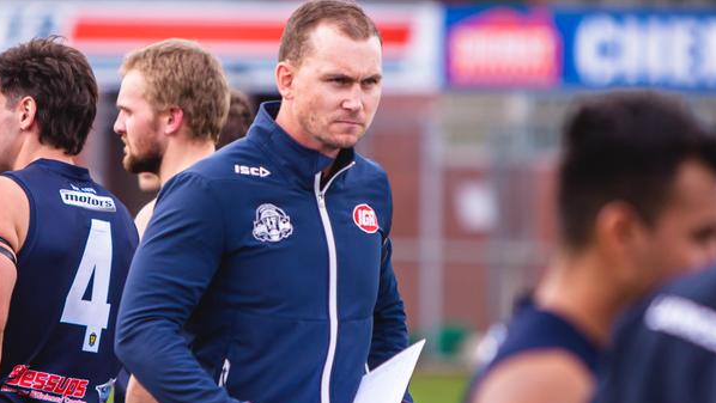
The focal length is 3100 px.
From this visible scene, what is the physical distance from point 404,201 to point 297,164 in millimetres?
35157

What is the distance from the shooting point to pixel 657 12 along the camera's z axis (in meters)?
38.5

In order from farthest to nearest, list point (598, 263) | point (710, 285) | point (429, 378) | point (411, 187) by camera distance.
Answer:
point (411, 187) → point (429, 378) → point (598, 263) → point (710, 285)

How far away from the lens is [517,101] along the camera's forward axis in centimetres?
4809

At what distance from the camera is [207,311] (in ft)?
27.0

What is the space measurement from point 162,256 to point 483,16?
98.1ft

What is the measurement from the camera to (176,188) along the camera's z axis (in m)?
8.14

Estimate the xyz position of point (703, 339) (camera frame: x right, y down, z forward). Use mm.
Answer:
(433, 173, 3888)

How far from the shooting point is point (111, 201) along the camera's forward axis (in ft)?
31.2

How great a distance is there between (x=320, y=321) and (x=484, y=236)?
38.0 metres

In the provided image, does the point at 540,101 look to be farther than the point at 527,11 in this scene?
Yes

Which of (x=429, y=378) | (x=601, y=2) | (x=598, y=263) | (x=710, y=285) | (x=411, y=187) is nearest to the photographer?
(x=710, y=285)

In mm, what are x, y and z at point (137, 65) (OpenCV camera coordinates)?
(-687, -425, 9649)

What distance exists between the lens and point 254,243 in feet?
26.8

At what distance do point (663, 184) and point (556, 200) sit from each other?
499mm

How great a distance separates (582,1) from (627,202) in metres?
49.7

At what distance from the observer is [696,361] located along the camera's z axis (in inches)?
153

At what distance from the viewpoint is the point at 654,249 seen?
15.6 feet

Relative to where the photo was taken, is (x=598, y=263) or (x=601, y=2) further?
(x=601, y=2)

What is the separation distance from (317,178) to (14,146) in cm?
114

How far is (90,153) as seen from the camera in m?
37.5

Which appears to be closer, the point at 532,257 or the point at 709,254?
the point at 709,254

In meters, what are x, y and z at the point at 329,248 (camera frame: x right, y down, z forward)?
(-0.08, 0.13, 8.41)
